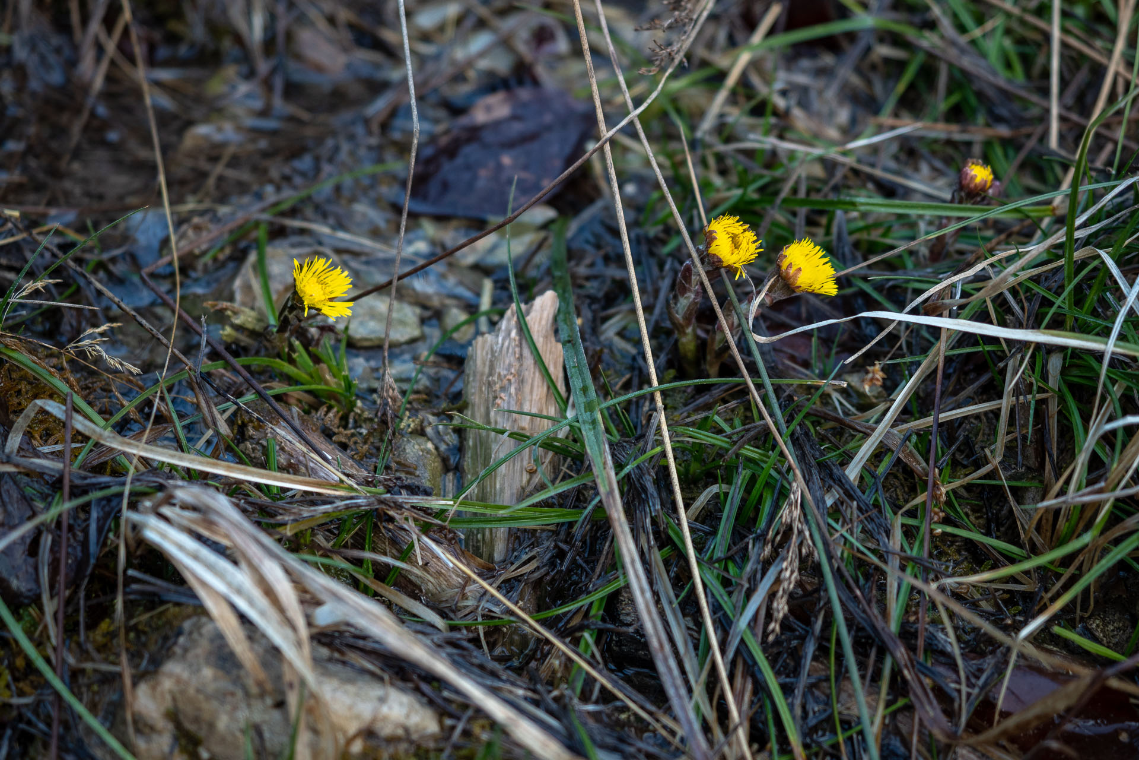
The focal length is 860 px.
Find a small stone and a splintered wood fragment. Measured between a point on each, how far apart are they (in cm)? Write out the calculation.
Small stone: at (377, 323), depth ≈ 32.3 cm
Splintered wood fragment: at (492, 402), depth ≈ 28.0 cm
Gap in the image plane ≈ 5.5 cm
Depth gap = 32.3 - 28.0 = 4.3 cm
Straight-line distance = √(gap in the image plane² + depth gap²) = √(5.5² + 4.3²) = 7.0 cm
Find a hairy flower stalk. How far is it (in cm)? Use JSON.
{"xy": [686, 316], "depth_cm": 27.4}
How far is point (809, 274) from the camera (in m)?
0.248
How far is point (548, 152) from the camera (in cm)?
38.8
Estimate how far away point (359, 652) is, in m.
0.206
